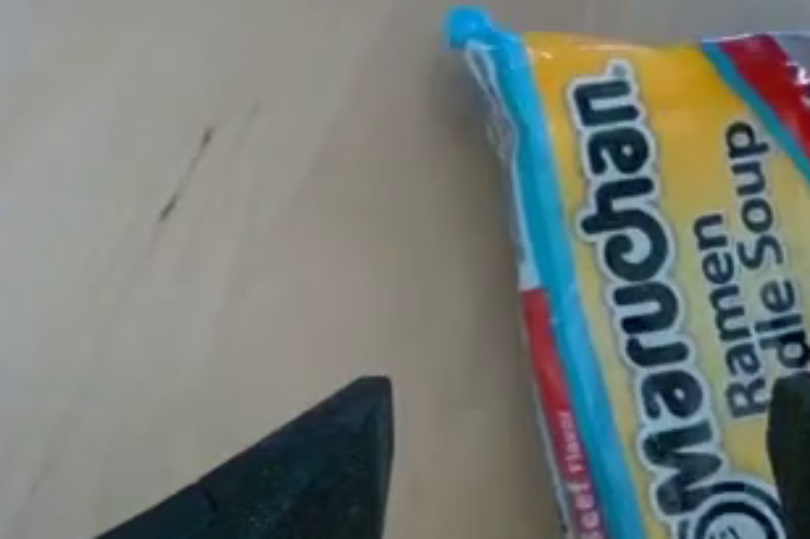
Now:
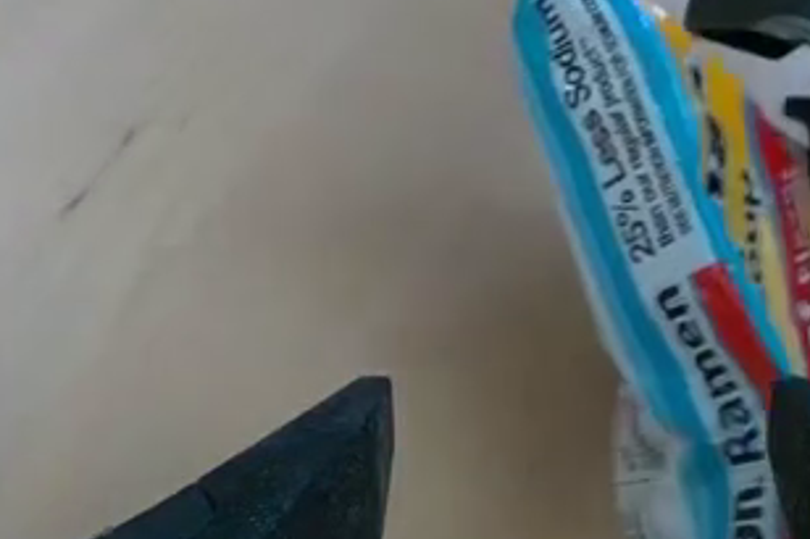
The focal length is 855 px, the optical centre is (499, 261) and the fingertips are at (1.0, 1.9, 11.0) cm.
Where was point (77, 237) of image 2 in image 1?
[173, 246]
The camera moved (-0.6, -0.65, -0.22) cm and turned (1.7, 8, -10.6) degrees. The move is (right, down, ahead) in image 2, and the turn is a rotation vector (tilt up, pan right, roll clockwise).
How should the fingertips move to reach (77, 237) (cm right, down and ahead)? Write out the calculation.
Match in image 1: (173, 246)
Lens distortion: small
With the camera's turn undone = (173, 246) rotated by (-1.7, -8, 10.6) degrees = (35, 196)
Shift in x = 35 - 77 = -42 px
Pixels from centre = 35 - 499 = -464 px
Depth = (focal length · move right - pixels from centre · move ahead) / shift = (855 · (-0.6) - (-464) · (-0.22)) / (-42) = (-513 - 102.08) / (-42) = -615.08 / (-42) = 14.6 cm
Right of the camera = (x - centre x) · depth / focal length = (77 - 499) · 14.6 / 855 = -7.2 cm
Down from the camera = (y - centre y) · depth / focal length = (237 - 261) · 14.6 / 855 = -0.4 cm
Offset = (right, down, depth) - fingertips = (-7.2, -0.4, 14.6) - (1.0, 1.9, 11.0) = (-8.2, -2.3, 3.6) cm
Between the fingers? no
